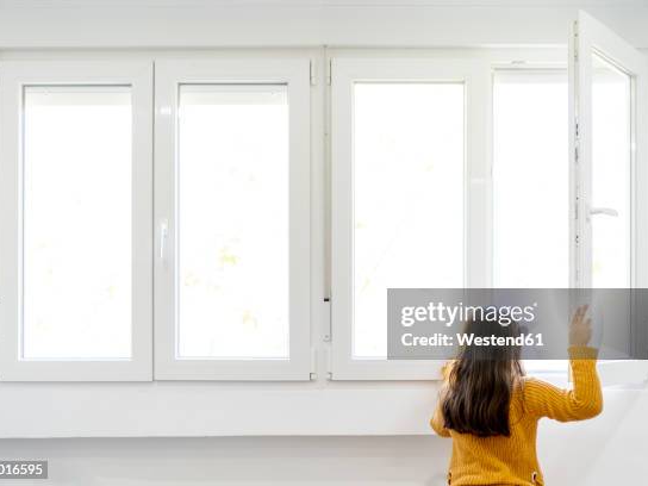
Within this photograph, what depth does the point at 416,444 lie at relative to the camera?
187cm

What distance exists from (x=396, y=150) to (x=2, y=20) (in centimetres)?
139

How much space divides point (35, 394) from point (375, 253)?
4.09 feet

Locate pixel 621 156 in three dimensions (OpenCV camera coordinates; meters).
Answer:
(0.98, -0.29, 1.80)

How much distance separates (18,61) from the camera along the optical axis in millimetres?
1851

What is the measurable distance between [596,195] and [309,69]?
3.32ft

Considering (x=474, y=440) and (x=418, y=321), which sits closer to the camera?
(x=474, y=440)

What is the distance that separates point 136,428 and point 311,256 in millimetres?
816

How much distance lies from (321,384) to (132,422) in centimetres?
64

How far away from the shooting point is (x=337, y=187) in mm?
1837

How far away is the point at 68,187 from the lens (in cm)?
191

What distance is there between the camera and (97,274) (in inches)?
74.7

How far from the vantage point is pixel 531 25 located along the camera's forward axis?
5.99 ft

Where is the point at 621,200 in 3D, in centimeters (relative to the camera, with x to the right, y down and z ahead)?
(98, -14, 181)

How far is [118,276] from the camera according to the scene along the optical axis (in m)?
1.90

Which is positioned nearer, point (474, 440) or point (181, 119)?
point (474, 440)

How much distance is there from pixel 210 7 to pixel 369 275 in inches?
41.5

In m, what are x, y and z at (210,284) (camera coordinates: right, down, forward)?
(-0.40, 0.14, 1.89)

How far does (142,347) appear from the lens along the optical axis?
1838 mm

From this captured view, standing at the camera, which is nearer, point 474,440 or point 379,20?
point 474,440

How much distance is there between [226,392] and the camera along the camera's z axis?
1.82 metres
